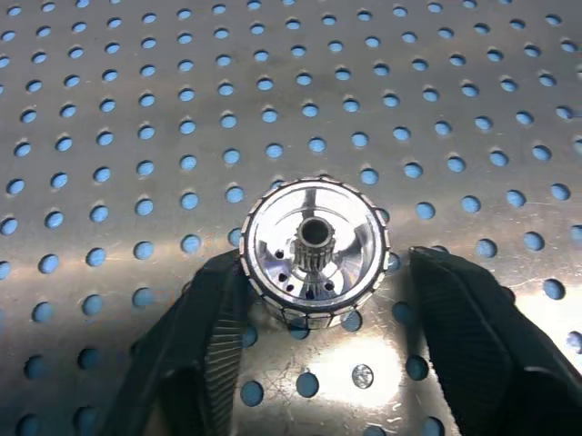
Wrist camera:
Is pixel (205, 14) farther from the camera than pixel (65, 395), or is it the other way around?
pixel (205, 14)

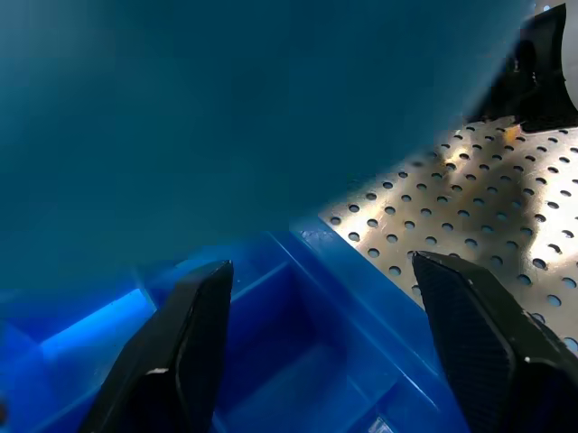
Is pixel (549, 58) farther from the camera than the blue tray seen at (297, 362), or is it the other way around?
pixel (549, 58)

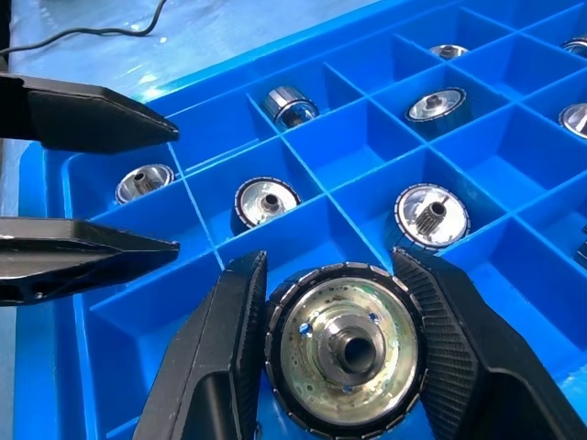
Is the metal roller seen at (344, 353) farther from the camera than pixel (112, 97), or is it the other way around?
pixel (112, 97)

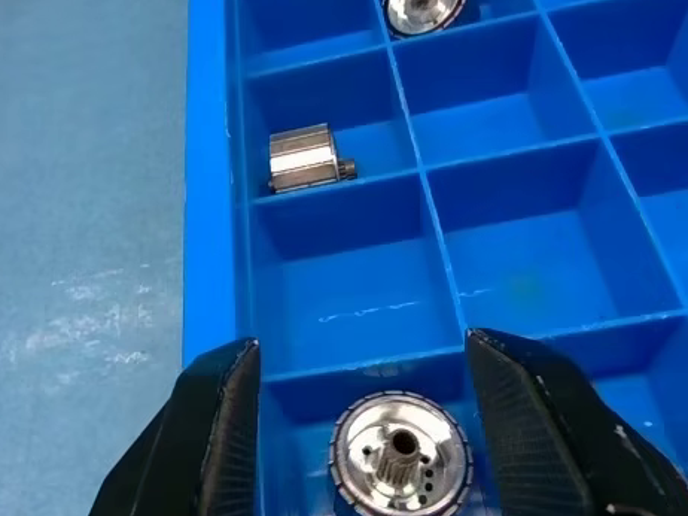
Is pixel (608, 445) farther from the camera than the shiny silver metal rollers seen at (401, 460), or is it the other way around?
shiny silver metal rollers seen at (401, 460)

